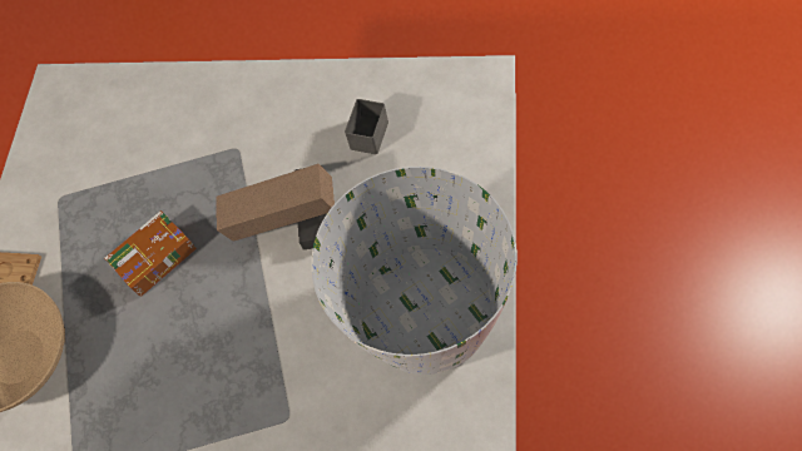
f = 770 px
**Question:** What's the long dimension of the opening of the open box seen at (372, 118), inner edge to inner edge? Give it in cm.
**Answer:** 6.1

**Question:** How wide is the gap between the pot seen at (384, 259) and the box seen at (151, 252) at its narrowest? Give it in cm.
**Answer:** 25.7

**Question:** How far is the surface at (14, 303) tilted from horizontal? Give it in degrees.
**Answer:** 41

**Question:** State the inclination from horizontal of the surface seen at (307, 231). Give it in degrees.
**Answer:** 0

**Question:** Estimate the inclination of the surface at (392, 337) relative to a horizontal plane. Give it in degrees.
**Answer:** 0

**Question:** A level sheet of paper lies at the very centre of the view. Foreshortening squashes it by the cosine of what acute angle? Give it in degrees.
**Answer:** 27

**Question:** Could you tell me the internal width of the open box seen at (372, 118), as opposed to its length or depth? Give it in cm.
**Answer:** 4.3

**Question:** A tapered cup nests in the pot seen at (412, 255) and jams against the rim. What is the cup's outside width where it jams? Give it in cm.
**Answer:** 24.0

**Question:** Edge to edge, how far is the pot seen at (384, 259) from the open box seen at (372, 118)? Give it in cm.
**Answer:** 16.4

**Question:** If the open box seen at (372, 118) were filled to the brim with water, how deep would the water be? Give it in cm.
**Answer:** 4.6

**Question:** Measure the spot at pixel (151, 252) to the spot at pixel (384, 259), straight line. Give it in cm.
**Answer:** 34.0

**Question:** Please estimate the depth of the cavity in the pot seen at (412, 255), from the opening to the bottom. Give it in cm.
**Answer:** 18.5

